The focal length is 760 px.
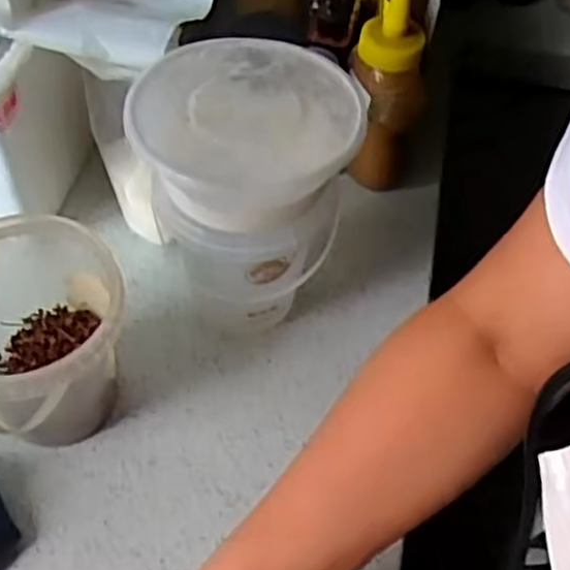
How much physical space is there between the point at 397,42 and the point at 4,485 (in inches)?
16.98

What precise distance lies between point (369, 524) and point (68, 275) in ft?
0.896

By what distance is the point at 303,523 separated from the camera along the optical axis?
367 millimetres

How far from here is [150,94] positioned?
462mm

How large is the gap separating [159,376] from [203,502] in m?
0.102

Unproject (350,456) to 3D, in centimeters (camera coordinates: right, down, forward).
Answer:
(3.2, 8.3, 37.2)

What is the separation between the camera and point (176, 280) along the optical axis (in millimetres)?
621

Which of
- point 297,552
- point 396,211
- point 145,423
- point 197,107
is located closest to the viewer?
point 297,552

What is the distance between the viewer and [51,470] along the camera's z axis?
526 millimetres

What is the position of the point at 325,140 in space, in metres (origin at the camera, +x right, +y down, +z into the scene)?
(0.024, -0.086, 0.446)

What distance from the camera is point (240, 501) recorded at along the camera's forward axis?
52.3 centimetres

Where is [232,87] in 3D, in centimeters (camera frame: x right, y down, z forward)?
(-3.3, -12.6, 47.5)

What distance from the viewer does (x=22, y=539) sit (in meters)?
0.493

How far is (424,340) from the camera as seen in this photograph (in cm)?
38.1

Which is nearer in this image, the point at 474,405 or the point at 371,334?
the point at 474,405

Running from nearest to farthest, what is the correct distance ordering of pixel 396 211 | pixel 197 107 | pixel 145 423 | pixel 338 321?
pixel 197 107, pixel 145 423, pixel 338 321, pixel 396 211

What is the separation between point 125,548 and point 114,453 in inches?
2.61

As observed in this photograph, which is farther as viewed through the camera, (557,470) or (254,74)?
(254,74)

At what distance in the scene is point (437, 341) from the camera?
1.237ft

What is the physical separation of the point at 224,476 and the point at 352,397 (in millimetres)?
183

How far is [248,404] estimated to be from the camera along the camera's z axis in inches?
22.21

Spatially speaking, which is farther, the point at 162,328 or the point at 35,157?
the point at 35,157

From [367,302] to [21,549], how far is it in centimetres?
31.1
